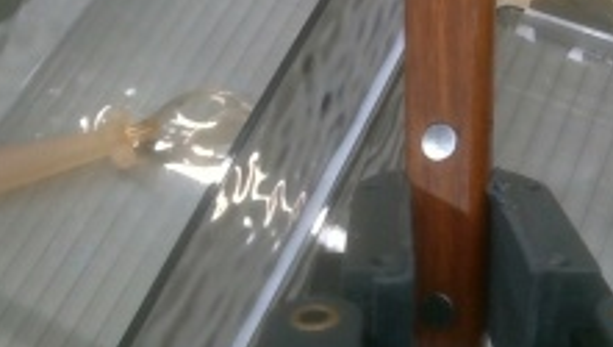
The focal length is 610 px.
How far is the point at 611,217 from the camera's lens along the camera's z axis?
22.0 centimetres

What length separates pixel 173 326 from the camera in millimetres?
182

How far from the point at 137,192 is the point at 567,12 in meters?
0.200

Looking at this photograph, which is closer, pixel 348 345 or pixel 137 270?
pixel 348 345

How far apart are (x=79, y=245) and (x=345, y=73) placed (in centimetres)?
13.2

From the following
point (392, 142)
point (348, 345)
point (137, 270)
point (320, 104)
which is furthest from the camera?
point (137, 270)

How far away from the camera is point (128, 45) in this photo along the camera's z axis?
30.1cm

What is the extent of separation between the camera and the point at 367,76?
25.3cm

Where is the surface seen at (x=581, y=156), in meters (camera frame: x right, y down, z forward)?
(0.112, -0.007, 0.232)

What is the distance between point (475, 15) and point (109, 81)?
245 mm

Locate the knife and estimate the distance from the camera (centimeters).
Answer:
(450,54), 8.1 centimeters

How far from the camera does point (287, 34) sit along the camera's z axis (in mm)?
284

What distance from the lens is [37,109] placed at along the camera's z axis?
0.297 metres

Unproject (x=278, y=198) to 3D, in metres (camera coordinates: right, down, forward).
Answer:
(-0.009, 0.009, 0.217)

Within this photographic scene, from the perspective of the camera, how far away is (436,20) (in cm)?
8.0

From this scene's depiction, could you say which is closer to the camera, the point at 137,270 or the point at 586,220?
the point at 586,220

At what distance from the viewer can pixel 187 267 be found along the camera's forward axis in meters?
0.176
